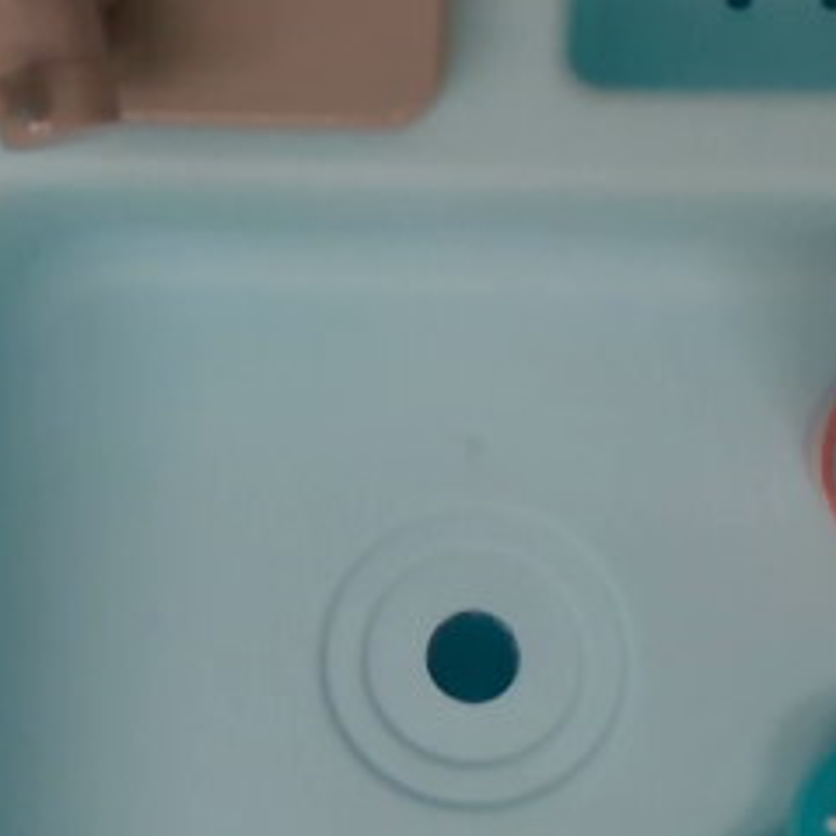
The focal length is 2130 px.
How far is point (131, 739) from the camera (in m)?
0.421
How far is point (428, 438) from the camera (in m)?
0.408
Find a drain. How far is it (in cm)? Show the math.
Location: (473, 638)
Endpoints: (327, 657), (627, 657)
Size in the image = 627 - 327 = 300 px
True size ≈ 5.8 cm
Depth = focal length × true size / size in the image = 2130 × 5.8 / 300 = 41.2 cm
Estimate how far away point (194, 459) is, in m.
0.412
